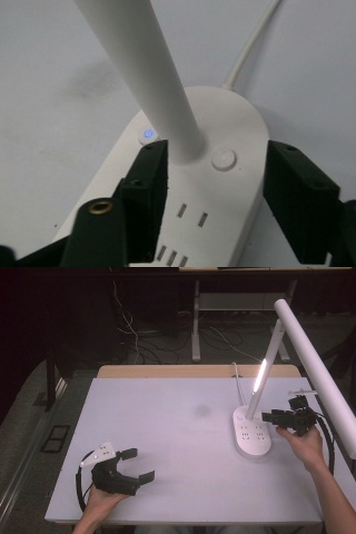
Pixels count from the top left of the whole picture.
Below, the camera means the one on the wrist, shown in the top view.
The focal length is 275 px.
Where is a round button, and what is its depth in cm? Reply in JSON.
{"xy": [223, 159], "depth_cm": 15.7}
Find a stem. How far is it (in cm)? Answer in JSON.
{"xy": [144, 59], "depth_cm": 10.0}
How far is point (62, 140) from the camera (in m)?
0.24
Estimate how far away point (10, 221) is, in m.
0.21
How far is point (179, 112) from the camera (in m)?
0.13
